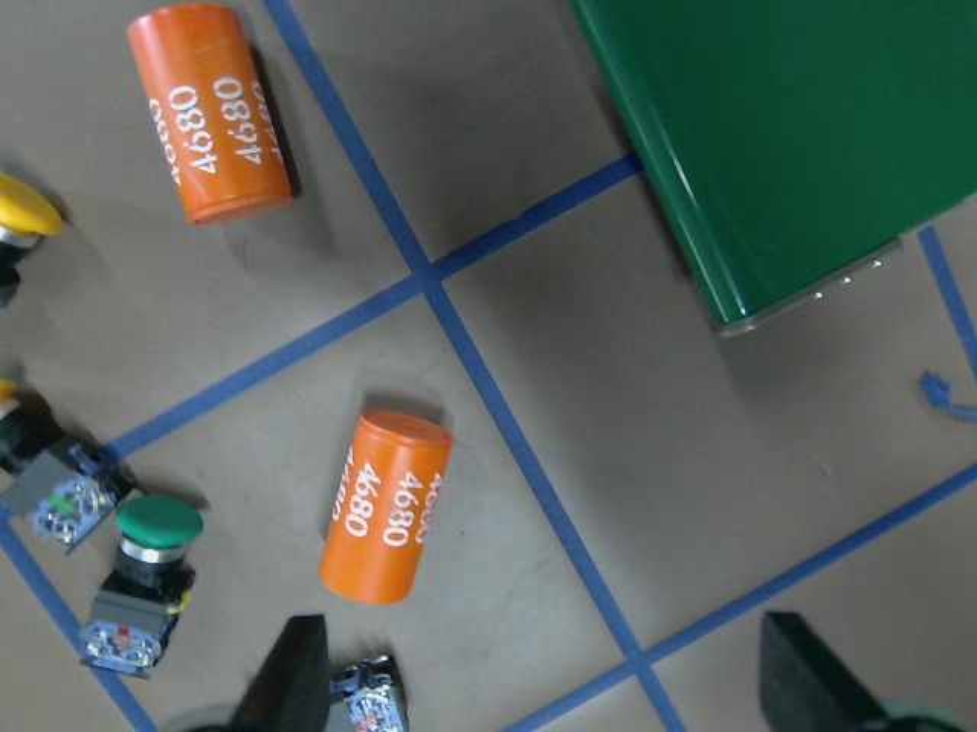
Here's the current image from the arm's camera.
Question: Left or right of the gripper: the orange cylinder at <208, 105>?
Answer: I'm going with left.

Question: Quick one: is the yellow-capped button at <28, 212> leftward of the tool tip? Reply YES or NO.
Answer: YES.

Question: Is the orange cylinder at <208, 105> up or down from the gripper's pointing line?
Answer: The gripper should go up.

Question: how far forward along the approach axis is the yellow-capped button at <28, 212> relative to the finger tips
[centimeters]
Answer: Approximately 14.7 centimeters.

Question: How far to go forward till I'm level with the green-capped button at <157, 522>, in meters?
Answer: Around 0.159 meters forward.

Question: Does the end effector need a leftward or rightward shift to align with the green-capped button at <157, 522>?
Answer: Looks like left.

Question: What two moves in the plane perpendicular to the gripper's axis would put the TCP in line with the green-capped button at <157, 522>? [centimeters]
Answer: You'd move 16.5 centimeters left and 2.9 centimeters down.

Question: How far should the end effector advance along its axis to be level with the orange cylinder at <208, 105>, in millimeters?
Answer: Still 136 millimeters.

